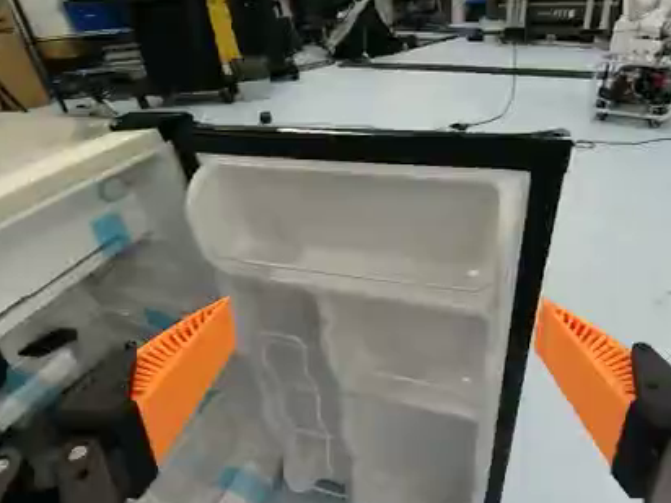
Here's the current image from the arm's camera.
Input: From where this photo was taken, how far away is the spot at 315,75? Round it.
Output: approx. 4.5 meters
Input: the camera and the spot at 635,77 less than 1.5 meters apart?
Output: no
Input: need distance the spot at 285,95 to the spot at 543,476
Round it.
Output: approx. 3.8 meters
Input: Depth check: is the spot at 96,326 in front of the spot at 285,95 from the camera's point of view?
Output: yes
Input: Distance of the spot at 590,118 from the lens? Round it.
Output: approx. 2.6 meters
